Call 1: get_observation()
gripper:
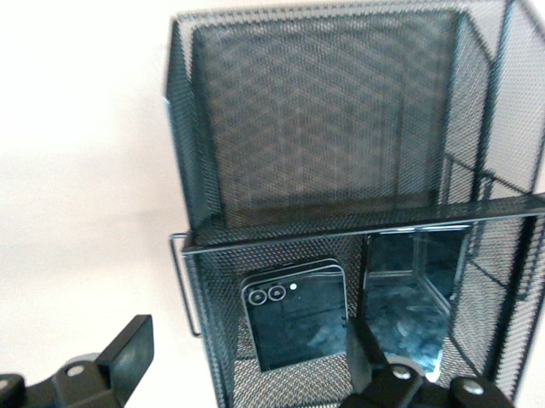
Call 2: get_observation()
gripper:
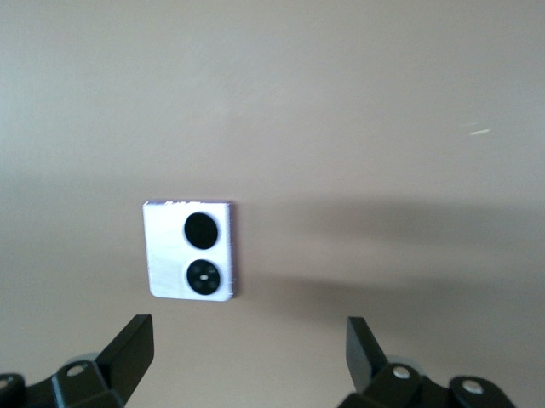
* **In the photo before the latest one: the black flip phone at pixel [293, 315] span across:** 2.8 inches.
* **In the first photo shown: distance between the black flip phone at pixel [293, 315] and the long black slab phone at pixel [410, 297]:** 3.4 inches.
